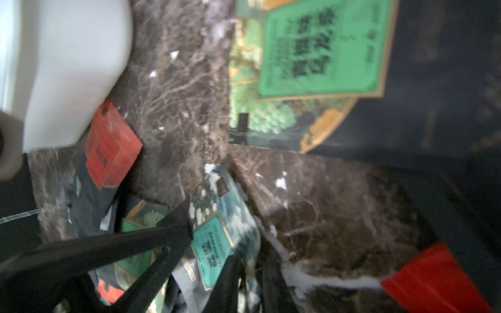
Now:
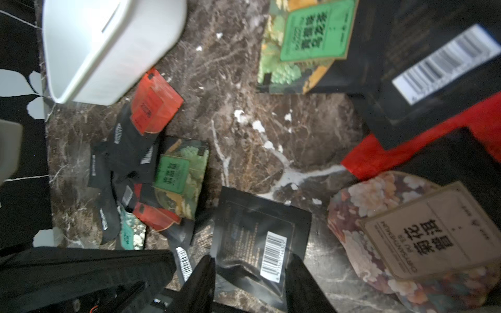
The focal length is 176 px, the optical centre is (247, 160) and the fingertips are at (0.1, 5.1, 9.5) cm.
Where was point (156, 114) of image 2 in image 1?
[112, 163]
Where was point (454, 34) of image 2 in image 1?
out of view
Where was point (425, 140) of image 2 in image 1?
out of view
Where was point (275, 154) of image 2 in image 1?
[267, 238]
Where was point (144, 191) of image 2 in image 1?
[105, 265]
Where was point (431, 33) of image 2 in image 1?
out of view
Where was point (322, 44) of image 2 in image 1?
[331, 68]
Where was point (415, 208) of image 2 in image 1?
out of view
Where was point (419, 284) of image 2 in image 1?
out of view
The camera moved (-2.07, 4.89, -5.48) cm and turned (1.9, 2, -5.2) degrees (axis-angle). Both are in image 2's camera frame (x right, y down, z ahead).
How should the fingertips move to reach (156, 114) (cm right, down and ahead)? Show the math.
In image 1: (112, 163)
Lens distortion: small
Without the rotation = (112, 163) rotated by (-1.9, -2, 5.2) degrees = (102, 156)
Shift in x = 102 − 156 = -54 px
Pixels from centre = 102 − 247 = -145 px
Depth = (focal length × move right − pixels from centre × move ahead) / shift = (176 × (-2.07) − (-145) × (-5.48)) / (-54) = (-364.32 − 794.6) / (-54) = -1158.92 / (-54) = 21.5 cm
Right of the camera ≈ -11.2 cm
Down from the camera ≈ -5.2 cm
Offset = (right, down, depth) − fingertips = (-11.2, -5.2, 21.5) − (0.1, 5.1, 9.5) = (-11.3, -10.3, 12.0) cm
Would closing now pinch that exact spot? no
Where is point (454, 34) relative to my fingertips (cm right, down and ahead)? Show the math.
In image 1: out of view, so can't triangulate
Depth ≈ 9.1 cm
Right of the camera ≈ 10.7 cm
Down from the camera ≈ -6.1 cm
Offset = (right, down, depth) − fingertips = (10.7, -6.1, 9.1) − (0.1, 5.1, 9.5) = (10.6, -11.2, -0.4) cm
Would closing now pinch that exact spot? no
